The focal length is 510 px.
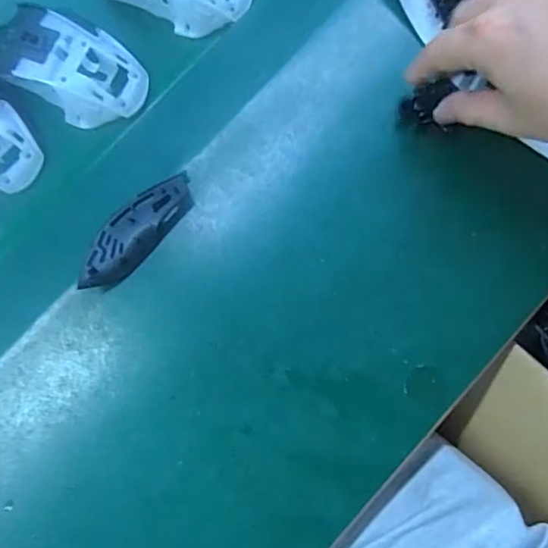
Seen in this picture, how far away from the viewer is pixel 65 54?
0.365 metres

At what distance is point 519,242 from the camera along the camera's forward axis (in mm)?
362

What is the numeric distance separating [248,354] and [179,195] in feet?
0.394

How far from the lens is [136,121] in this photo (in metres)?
0.386

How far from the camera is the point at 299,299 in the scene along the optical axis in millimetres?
360

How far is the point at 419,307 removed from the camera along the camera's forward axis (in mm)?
355

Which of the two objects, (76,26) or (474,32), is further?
(76,26)

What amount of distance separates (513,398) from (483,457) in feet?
0.283

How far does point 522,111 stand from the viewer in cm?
28.1

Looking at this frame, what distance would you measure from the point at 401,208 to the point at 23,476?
0.319 m

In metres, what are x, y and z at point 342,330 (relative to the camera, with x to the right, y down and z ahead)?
(0.048, 0.040, 0.355)

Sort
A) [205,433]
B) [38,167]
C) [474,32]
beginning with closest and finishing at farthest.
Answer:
[474,32] < [205,433] < [38,167]

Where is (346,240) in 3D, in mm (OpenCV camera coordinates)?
(52, -23, 363)

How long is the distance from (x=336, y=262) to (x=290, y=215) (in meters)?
0.047

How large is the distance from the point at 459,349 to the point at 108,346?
243mm

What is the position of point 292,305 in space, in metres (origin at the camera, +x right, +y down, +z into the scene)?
(0.013, 0.023, 0.359)

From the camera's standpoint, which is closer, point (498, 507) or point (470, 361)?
point (470, 361)

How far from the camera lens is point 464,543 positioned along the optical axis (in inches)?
14.85

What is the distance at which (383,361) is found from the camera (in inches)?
13.79

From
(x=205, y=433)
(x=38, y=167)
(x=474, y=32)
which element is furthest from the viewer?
(x=38, y=167)

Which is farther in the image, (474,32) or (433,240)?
(433,240)

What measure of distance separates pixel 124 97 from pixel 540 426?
403mm

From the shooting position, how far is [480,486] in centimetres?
40.0
